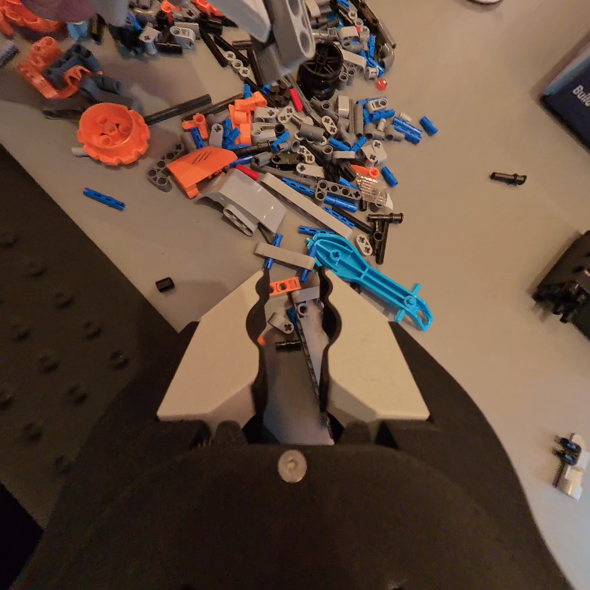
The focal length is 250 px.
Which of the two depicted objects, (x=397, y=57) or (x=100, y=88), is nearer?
(x=100, y=88)

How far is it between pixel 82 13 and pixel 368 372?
0.206 m

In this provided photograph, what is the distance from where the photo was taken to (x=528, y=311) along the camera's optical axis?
0.180 metres

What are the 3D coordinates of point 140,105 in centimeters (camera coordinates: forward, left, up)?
(16.7, 10.4, 12.8)

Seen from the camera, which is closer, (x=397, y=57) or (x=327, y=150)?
(x=327, y=150)

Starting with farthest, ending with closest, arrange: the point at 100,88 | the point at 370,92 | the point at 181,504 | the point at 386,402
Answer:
the point at 370,92 → the point at 100,88 → the point at 386,402 → the point at 181,504

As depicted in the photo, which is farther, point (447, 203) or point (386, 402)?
point (447, 203)

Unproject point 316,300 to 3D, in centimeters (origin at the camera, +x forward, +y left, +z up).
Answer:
(15.6, -1.4, -0.3)

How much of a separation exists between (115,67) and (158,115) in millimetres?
50

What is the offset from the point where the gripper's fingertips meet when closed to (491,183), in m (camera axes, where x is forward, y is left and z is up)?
(0.040, -0.152, 0.072)

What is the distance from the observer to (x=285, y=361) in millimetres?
156

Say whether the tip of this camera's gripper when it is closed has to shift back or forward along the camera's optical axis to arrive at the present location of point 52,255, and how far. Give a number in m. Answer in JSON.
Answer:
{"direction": "back", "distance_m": 0.020}

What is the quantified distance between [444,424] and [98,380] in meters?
0.151

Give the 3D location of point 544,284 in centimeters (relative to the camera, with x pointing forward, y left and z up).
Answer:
(17.9, -18.1, 0.8)

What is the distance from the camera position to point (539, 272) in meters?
0.186

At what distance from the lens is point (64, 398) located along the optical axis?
0.399 feet

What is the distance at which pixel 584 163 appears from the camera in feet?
0.674

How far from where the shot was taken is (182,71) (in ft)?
0.579

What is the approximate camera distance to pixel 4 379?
0.120 metres

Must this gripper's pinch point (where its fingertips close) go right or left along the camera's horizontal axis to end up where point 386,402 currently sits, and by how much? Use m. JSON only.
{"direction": "right", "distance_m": 0.024}

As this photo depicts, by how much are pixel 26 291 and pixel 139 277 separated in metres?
0.050

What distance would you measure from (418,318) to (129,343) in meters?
0.166

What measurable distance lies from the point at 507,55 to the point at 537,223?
0.501 ft

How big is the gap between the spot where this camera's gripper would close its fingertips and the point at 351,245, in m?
0.042

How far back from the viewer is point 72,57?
0.159 meters

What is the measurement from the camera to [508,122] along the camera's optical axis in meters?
0.203

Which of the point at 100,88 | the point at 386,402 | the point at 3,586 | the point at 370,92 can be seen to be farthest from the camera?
the point at 370,92
